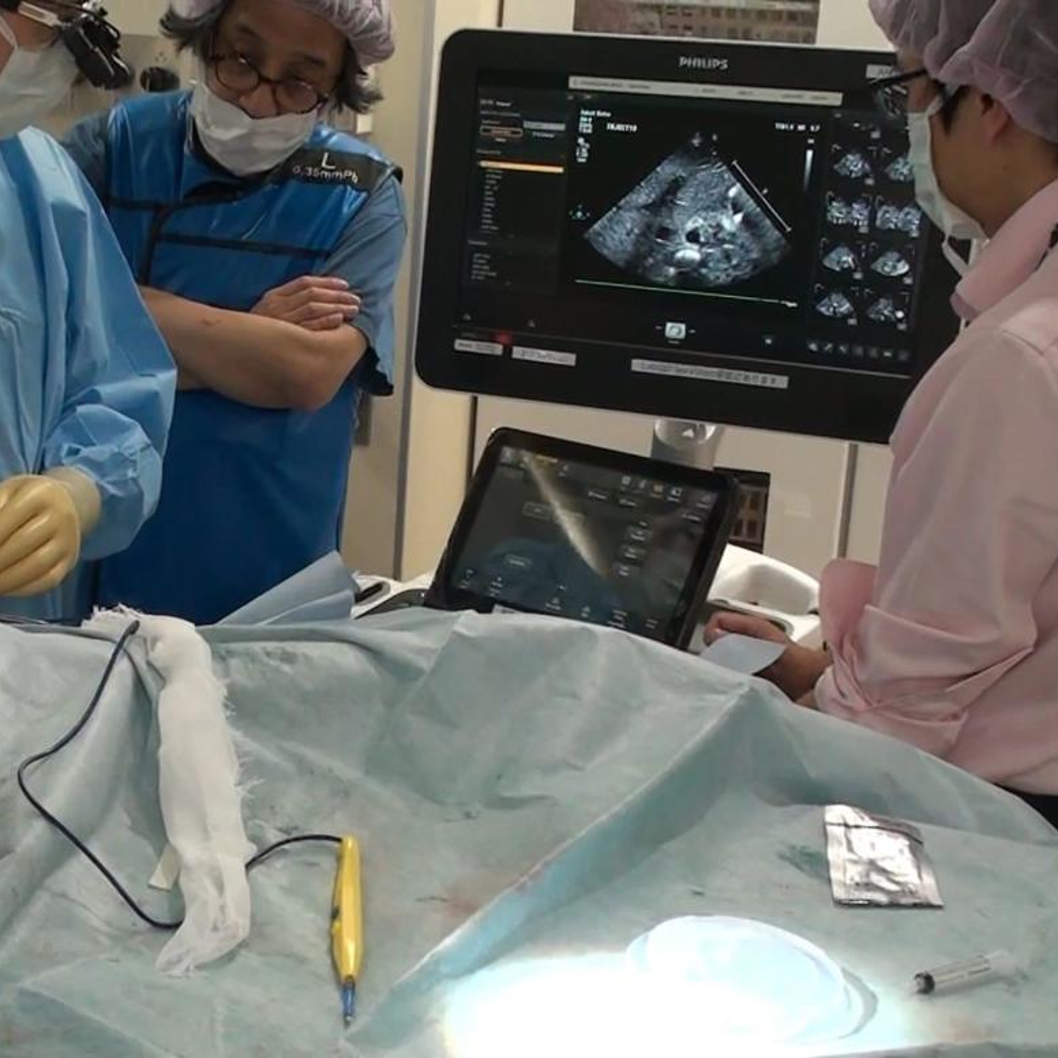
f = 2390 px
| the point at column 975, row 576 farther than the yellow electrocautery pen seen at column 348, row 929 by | 0.29m |
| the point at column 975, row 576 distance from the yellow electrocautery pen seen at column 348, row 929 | 0.68m |
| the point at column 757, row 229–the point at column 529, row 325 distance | 0.29m |
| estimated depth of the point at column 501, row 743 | 2.04m |
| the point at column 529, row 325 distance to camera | 2.72m |
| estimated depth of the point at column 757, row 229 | 2.58m |
